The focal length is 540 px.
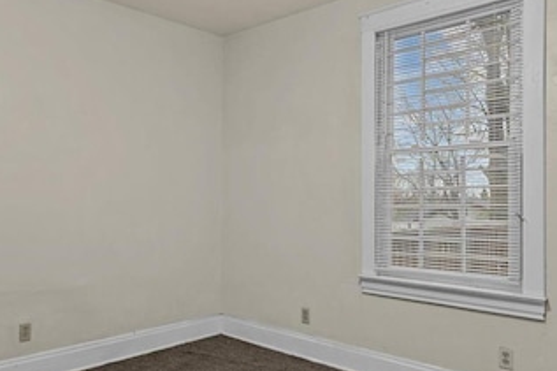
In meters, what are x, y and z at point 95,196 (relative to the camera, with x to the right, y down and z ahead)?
(-1.30, 0.08, 3.68)

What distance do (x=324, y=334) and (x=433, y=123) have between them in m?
1.64

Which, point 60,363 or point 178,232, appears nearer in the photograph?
point 60,363

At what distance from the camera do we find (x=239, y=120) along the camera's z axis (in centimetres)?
454

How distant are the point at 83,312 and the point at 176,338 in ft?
2.88

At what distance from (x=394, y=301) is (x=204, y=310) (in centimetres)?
166

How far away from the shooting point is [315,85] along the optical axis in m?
4.04

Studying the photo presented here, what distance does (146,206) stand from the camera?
403 centimetres

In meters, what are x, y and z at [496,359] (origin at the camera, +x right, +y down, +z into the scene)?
(1.21, 0.99, 3.15)

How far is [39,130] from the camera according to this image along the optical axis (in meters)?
3.34

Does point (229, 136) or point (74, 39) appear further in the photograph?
point (229, 136)

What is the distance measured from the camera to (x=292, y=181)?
4141mm

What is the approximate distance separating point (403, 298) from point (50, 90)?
2.66 meters

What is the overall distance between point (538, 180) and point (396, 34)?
1.30 meters

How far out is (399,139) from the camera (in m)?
3.63

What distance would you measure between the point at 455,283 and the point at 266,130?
1847 mm

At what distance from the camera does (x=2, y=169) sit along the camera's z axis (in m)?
3.14

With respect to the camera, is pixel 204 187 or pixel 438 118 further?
pixel 204 187

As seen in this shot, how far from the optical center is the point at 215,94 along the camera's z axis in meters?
4.63

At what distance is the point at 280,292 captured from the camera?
419 cm

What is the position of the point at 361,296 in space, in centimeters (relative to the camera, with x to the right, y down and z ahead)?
(55, 76, 372)
